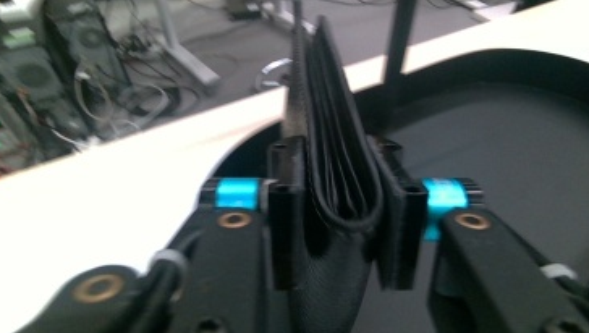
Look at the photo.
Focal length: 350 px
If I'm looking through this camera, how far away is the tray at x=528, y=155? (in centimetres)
about 22.4 cm

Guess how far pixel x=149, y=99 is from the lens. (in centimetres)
about 141.5 cm

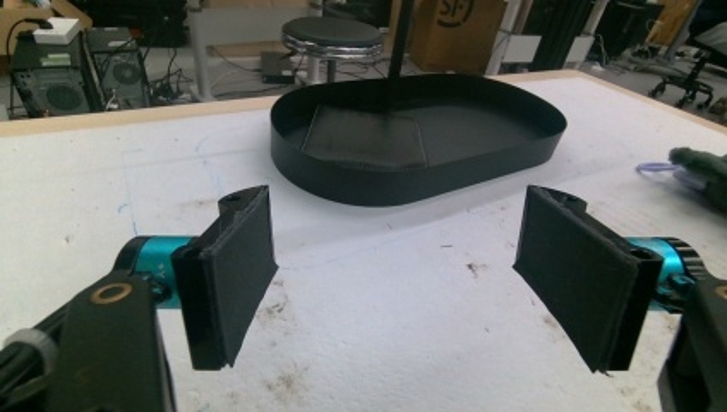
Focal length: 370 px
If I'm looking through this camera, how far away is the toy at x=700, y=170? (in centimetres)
about 30.8 cm

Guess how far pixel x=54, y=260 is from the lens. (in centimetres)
about 19.6 cm

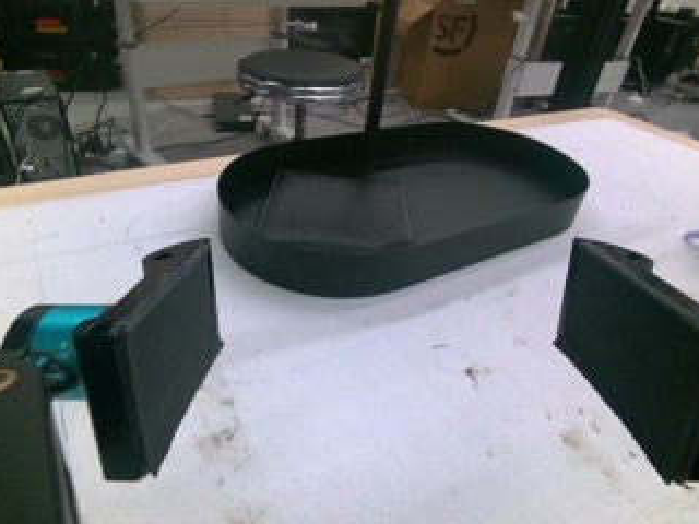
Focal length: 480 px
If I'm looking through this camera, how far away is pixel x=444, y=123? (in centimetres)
about 43.5 cm

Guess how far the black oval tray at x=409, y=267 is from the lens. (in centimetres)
about 27.3 cm

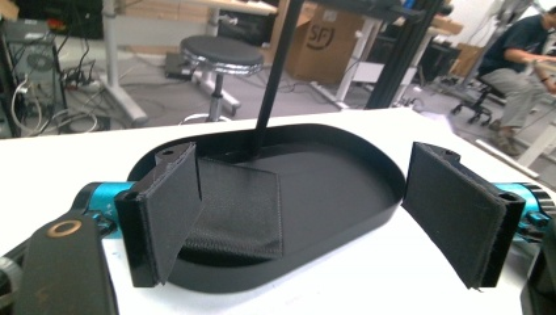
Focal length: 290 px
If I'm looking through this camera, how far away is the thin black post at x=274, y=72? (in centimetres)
about 27.9 cm

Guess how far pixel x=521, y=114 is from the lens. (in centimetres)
about 237.1 cm

